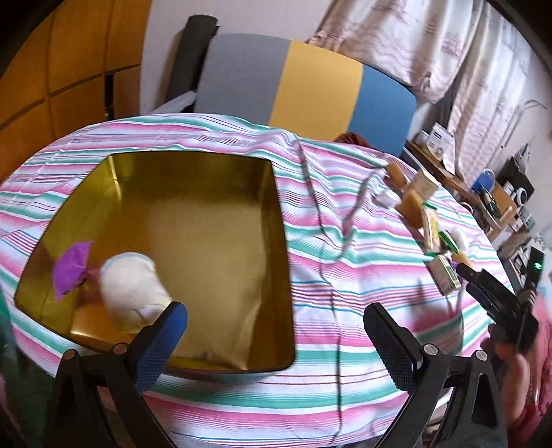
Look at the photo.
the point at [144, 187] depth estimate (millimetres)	276
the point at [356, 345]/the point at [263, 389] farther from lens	point at [356, 345]
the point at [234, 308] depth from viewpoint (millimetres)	195
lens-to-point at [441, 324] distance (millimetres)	225
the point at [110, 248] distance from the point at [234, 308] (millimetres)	168
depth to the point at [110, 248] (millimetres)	199
